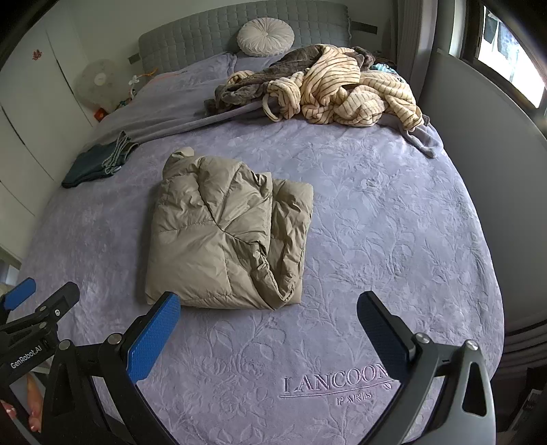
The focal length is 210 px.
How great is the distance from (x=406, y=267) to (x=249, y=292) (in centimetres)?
30.6

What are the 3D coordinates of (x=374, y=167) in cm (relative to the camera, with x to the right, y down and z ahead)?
(27.5, -16.9, 48.4)

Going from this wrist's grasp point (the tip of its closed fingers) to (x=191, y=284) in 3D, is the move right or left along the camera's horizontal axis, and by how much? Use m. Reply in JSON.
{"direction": "left", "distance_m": 0.109}

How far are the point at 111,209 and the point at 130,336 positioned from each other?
609 millimetres

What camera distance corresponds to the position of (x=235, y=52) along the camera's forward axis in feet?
3.55

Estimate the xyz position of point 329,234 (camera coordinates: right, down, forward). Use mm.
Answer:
(119, 3, 399)

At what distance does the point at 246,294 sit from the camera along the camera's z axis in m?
0.27

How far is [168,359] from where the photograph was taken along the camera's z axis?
0.30 metres

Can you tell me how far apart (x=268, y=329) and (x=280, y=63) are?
2.407ft

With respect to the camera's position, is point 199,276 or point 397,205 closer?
point 199,276

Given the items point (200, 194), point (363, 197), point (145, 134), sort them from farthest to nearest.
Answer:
point (145, 134)
point (363, 197)
point (200, 194)

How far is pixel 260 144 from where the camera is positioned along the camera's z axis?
22.69 inches

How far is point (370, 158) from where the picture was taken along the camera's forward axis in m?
0.50

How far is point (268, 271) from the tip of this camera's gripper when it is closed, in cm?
15.6

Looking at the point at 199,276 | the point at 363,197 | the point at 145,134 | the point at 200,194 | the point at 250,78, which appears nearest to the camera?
the point at 199,276

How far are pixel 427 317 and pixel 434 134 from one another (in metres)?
0.62

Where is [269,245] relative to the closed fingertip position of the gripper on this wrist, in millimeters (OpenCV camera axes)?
(0, -17, 186)

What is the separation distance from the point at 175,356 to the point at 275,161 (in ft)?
1.64

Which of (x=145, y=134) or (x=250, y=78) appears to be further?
(x=145, y=134)

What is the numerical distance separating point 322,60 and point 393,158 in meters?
0.38

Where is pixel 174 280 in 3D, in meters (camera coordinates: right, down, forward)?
(-0.139, 0.070, 0.282)

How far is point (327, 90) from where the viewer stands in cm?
51.0

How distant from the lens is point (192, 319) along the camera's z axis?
0.34m

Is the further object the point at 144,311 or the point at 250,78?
the point at 250,78

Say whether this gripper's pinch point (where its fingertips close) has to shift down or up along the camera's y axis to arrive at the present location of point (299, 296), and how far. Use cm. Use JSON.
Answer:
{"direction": "down", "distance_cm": 6.7}

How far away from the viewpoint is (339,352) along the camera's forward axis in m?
0.28

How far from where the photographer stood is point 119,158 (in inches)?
24.61
